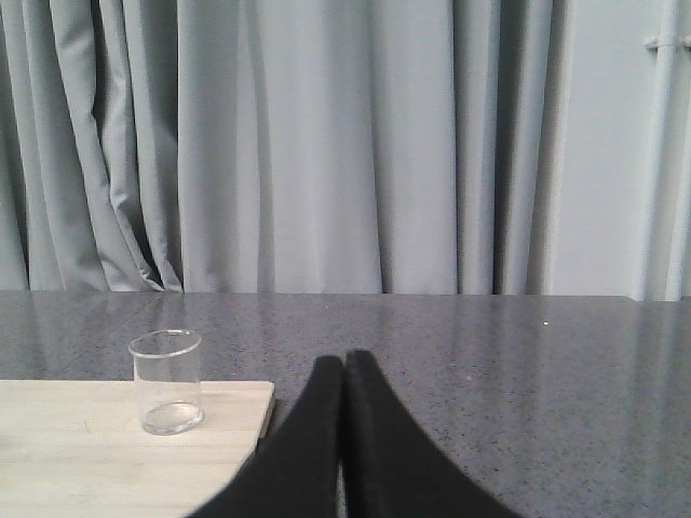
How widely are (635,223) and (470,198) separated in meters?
0.233

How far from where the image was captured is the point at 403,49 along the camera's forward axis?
727 millimetres

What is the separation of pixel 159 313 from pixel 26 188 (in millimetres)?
278

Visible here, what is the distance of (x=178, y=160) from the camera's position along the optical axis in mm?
740

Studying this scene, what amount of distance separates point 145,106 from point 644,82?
670 mm

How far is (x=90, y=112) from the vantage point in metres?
0.715

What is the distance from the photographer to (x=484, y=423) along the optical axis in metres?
0.422

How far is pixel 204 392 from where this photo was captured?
433 mm

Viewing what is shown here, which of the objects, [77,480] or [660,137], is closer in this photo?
[77,480]

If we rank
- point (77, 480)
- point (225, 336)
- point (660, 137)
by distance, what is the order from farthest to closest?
point (660, 137)
point (225, 336)
point (77, 480)

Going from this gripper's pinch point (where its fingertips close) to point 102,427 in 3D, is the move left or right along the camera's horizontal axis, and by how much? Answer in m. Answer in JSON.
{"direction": "left", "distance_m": 0.177}

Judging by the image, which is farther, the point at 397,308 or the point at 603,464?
the point at 397,308

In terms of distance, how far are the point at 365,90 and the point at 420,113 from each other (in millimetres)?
84

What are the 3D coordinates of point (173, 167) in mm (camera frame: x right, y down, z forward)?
(-250, -114, 755)

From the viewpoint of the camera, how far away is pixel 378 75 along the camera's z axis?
74.8 cm

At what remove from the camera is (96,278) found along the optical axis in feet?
2.609

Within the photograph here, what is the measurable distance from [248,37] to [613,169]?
1.781 ft

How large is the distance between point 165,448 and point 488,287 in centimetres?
55.2

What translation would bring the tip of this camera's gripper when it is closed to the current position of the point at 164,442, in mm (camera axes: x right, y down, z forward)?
(-126, 101, 245)

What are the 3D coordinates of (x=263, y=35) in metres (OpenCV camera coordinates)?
(-0.120, -0.300, 0.750)

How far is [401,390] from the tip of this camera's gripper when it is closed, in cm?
37.5

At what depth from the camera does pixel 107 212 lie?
752mm

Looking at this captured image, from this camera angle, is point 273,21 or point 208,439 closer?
point 208,439

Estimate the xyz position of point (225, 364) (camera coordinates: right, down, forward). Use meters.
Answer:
(-0.125, 0.117, 0.532)

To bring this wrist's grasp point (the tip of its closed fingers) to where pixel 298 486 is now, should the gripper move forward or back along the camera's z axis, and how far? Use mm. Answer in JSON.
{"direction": "back", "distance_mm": 50}

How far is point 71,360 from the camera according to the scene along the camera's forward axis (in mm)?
544

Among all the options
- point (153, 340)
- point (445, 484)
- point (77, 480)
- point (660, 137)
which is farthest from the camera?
point (660, 137)
